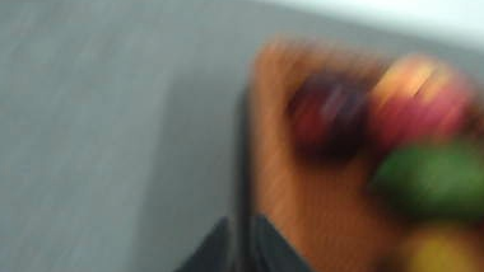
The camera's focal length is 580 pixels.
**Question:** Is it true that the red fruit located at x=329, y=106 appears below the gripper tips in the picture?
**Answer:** no

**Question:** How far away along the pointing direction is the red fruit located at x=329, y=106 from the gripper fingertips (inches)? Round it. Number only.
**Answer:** 11

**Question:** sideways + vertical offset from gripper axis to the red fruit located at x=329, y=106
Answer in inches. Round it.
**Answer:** right: 2, then down: 3

